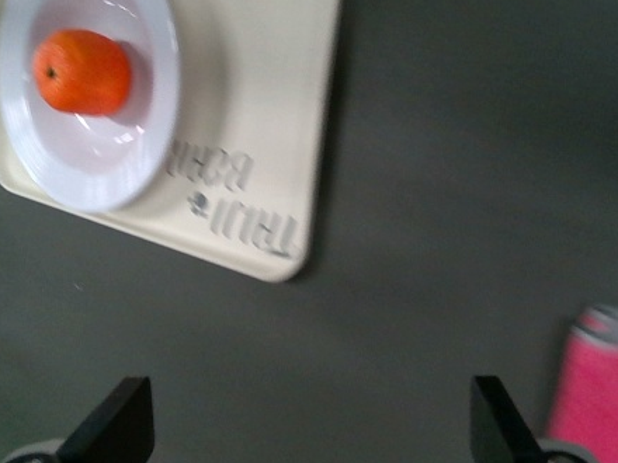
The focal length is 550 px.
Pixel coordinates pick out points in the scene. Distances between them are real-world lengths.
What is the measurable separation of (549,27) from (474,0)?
0.05 metres

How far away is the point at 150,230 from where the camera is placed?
18.31 inches

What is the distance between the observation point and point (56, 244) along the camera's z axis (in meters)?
0.55

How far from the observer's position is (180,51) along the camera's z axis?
1.387ft

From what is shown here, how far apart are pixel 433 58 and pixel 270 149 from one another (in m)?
0.13

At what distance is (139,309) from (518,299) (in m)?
0.33

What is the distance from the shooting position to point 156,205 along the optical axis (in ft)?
1.50

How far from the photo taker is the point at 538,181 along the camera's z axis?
30.0 centimetres

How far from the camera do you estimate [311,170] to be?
37.2 centimetres

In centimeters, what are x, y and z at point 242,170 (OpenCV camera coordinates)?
(-4.9, -4.6, 40.5)

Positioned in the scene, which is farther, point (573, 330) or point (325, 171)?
point (325, 171)

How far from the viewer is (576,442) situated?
29.2cm

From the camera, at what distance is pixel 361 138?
0.35 meters

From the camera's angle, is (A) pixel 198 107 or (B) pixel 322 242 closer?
(B) pixel 322 242

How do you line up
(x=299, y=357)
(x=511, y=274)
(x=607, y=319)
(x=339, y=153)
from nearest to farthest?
(x=607, y=319), (x=511, y=274), (x=339, y=153), (x=299, y=357)

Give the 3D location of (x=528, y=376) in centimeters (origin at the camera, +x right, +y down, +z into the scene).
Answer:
(13.1, 8.6, 32.0)

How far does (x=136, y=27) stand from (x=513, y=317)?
0.36 meters

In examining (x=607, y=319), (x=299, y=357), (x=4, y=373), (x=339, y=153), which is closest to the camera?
(x=607, y=319)

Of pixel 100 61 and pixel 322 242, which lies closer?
pixel 322 242

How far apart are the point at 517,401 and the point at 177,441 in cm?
30.3

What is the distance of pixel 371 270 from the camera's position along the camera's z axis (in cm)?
36.5

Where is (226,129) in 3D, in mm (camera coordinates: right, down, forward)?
(-61, -77, 407)

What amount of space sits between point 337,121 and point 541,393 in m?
0.21
